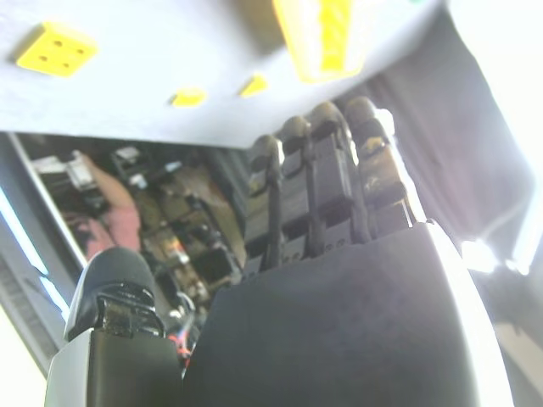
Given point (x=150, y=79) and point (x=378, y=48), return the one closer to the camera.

point (x=150, y=79)

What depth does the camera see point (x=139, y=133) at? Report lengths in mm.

374mm

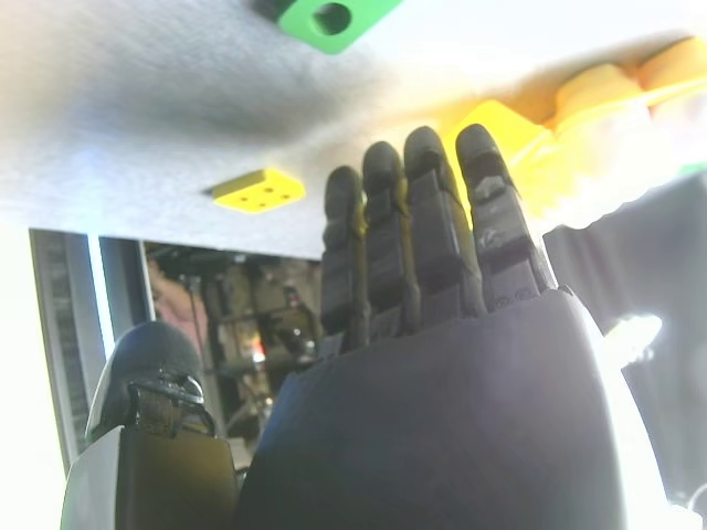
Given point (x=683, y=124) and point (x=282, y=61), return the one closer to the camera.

point (x=282, y=61)

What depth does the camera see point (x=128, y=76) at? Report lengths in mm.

108mm

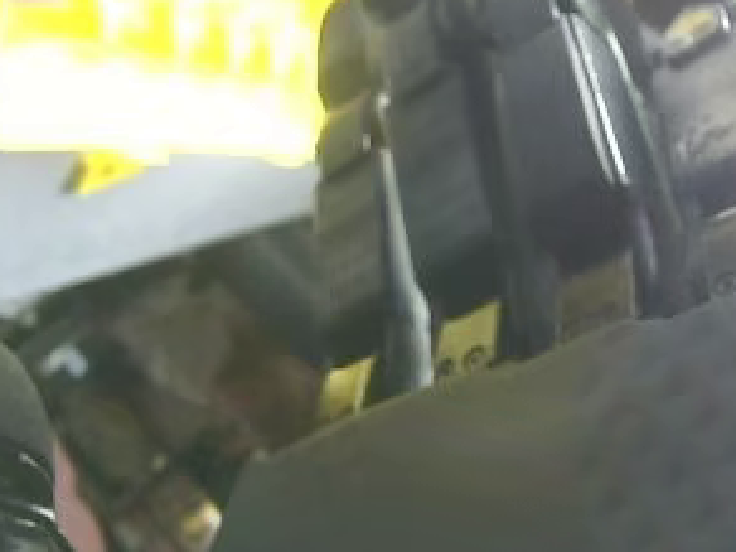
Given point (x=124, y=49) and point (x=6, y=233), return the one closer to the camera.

point (x=124, y=49)

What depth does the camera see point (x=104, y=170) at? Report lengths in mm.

399mm

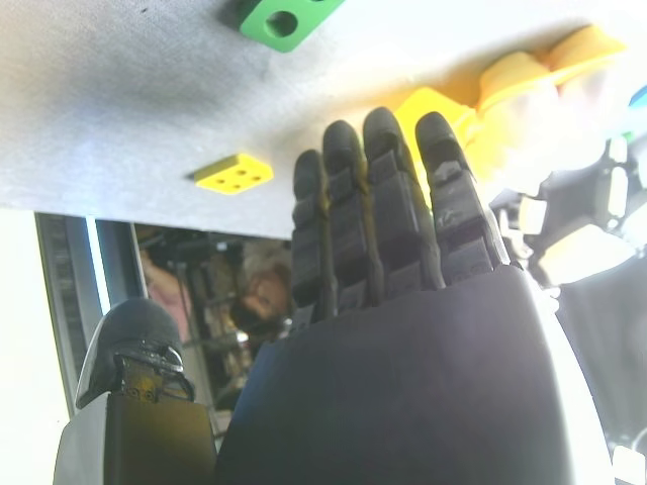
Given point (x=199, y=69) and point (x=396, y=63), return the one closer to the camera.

point (x=199, y=69)

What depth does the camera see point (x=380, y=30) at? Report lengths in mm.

139mm

